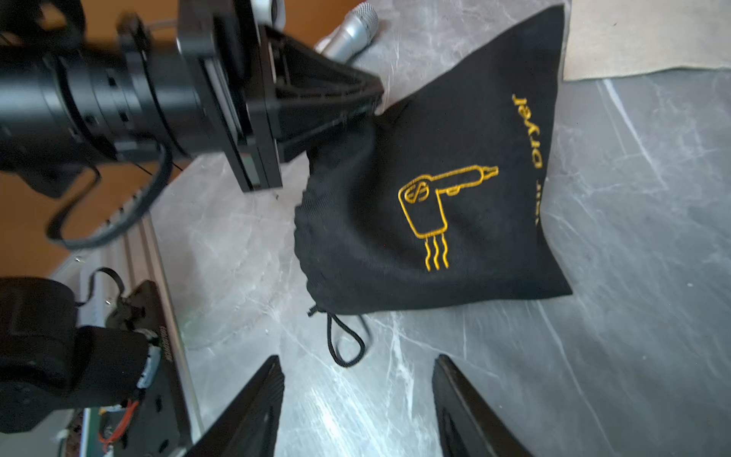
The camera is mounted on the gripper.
I want to know the distance between the gripper fingertips and the silver microphone-like rod at (353,27). Give it in centimetres.
Answer:
around 41.9 centimeters
How far forward is the black pouch at (455,158), measured from the fingertips along where the gripper points? Give it in centimetres.
Answer:
around 11.1 centimeters
Q: lateral offset of the black pouch at (455,158) from the end effector's fingertips. Give it in centimetres.
Answer:
6.5 centimeters to the right
Say whether I should move up or down, in my camera's view, to point at the black pouch at (455,158).
Answer:
up
